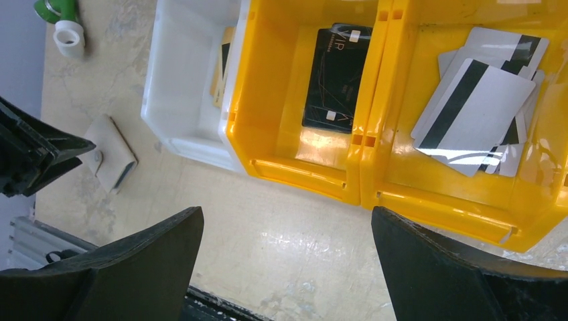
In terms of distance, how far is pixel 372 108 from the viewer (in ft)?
0.666

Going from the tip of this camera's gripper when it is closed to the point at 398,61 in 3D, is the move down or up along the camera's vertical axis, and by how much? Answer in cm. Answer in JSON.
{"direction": "up", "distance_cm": 9.6}

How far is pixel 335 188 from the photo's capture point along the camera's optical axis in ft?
0.838

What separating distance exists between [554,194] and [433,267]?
14.0 cm

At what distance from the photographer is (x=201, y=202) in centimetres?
37.7

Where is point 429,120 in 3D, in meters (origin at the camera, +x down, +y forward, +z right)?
(-0.039, 0.250, 0.121)

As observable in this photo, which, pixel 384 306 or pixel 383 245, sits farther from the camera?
pixel 384 306

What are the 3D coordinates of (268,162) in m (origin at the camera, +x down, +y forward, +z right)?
(-0.002, 0.281, -0.020)

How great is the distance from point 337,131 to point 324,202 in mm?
75

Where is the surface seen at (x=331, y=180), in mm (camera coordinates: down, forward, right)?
(14, 254, 36)

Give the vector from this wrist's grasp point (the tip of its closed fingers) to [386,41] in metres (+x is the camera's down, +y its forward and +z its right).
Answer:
(-0.111, 0.050, 0.069)

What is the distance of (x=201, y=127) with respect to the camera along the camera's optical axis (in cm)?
37.3

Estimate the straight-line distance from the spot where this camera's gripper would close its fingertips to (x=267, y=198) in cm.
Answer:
18.7

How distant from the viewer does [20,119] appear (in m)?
0.323

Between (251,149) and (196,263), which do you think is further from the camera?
(196,263)

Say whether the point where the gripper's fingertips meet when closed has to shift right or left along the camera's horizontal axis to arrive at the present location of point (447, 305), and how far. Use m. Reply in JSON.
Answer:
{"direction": "right", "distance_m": 0.044}

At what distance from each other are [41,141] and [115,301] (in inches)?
13.77

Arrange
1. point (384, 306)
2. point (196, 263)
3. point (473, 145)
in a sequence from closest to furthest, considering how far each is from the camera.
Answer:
point (473, 145) → point (384, 306) → point (196, 263)

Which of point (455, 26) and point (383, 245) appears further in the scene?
point (455, 26)

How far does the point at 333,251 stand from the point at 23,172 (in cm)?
34.9

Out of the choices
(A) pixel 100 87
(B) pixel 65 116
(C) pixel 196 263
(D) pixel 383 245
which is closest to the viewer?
(D) pixel 383 245

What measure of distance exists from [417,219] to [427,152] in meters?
0.060

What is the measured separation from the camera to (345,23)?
11.10 inches

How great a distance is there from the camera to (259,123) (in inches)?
11.22

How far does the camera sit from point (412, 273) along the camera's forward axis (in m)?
0.098

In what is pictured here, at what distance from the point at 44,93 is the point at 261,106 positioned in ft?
1.735

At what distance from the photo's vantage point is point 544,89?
0.712ft
